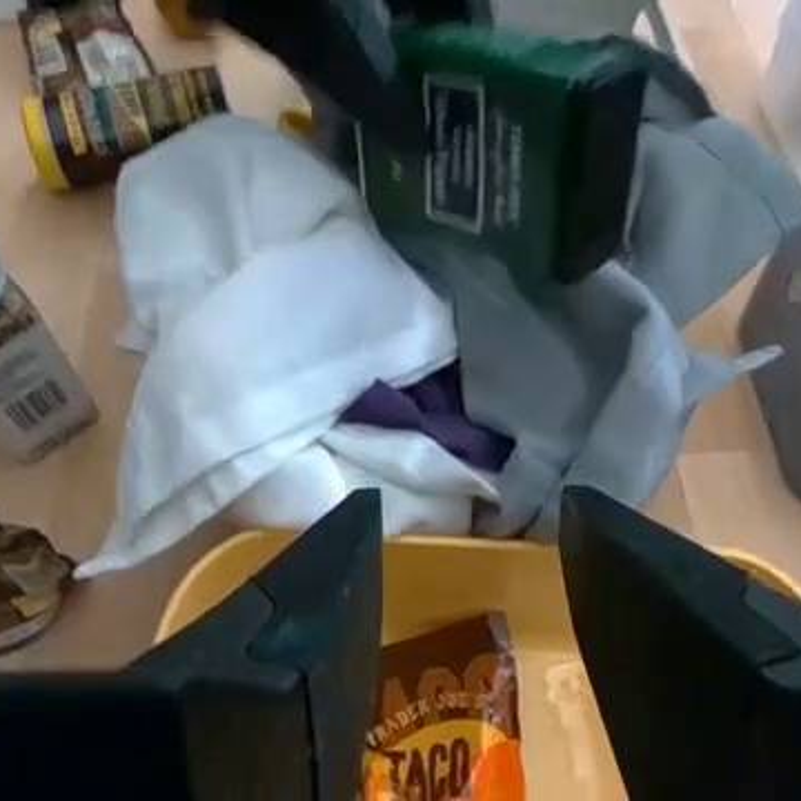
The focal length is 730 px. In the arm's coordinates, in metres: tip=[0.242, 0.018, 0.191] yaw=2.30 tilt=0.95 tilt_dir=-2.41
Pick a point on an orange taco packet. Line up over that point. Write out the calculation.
Orange taco packet: pixel (434, 746)
Spot straight below the gripper: (422, 729)
Error right in the picture ~ 0.004 m
Error up in the picture ~ -0.006 m
Picture right, in the arm's axes = (cos(yaw), sin(yaw)) = (cos(2.30), sin(2.30)) = (-0.666, 0.746)
Picture up, in the arm's axes = (-sin(yaw), cos(yaw)) = (-0.746, -0.666)
Move = error right * picture right + error up * picture up = 0.004 * (-0.666, 0.746) + (-0.006) * (-0.746, -0.666) = (0.002, 0.007) m
Goal = tip + move = (0.242, 0.018) + (0.002, 0.007) = (0.244, 0.025) m
Distance to move = sqrt(0.002**2 + 0.007**2) = 0.007 m
Lined up before moving (within 0.02 m)? 0.007 < 0.02, so yes
